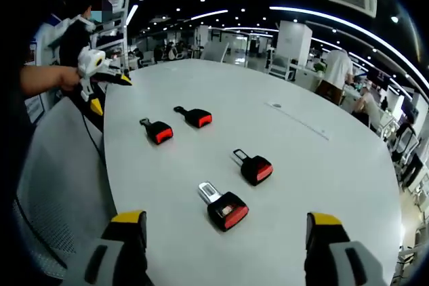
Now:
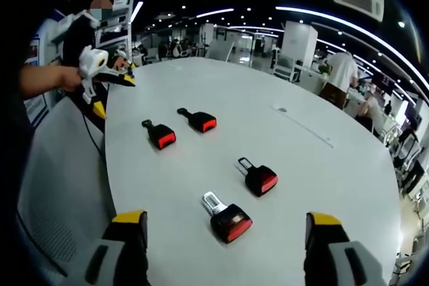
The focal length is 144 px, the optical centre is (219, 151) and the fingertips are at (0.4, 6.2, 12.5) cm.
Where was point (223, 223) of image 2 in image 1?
[220, 210]
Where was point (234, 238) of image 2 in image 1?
[231, 225]
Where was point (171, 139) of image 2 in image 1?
[168, 134]
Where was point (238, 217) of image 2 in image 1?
[234, 204]
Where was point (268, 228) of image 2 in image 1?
[265, 216]
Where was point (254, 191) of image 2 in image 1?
[250, 180]
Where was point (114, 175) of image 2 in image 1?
[113, 172]
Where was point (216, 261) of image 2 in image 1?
[214, 250]
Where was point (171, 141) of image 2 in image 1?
[168, 136]
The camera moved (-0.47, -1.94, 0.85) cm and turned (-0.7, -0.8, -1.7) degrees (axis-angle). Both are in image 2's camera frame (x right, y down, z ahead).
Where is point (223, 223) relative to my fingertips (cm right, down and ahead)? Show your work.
Same point in image 1: (220, 210)
Lens distortion: too large to triangulate
Estimated depth ≈ 18.1 cm
Right of the camera ≈ 0.6 cm
Down from the camera ≈ 9.9 cm
From the fingertips = (right, down, depth) - fingertips = (0.6, 9.9, 18.1) - (0.4, 6.2, 12.5) = (0.2, 3.7, 5.6) cm
Between the fingers? no
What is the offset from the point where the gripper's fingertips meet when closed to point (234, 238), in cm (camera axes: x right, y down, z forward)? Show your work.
Same point in image 1: (231, 225)
Lens distortion: too large to triangulate
Estimated depth ≈ 17.8 cm
Right of the camera ≈ 2.2 cm
Down from the camera ≈ 12.4 cm
From the fingertips = (right, down, depth) - fingertips = (2.2, 12.4, 17.8) - (0.4, 6.2, 12.5) = (1.8, 6.2, 5.3) cm
Between the fingers? no
